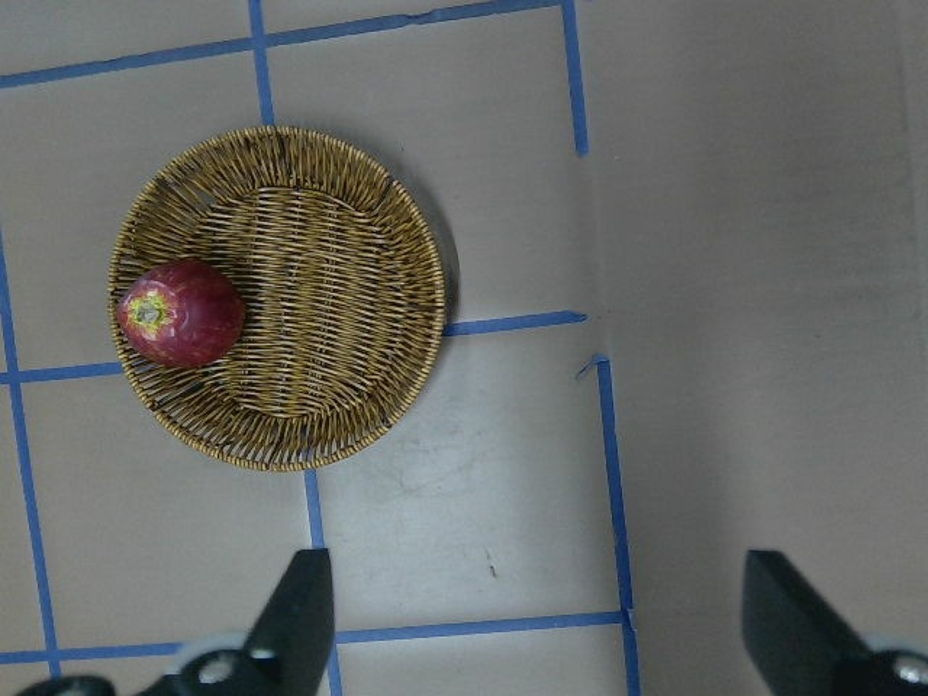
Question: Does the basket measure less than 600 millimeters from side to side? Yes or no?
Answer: yes

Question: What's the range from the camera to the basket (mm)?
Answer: 521 millimeters

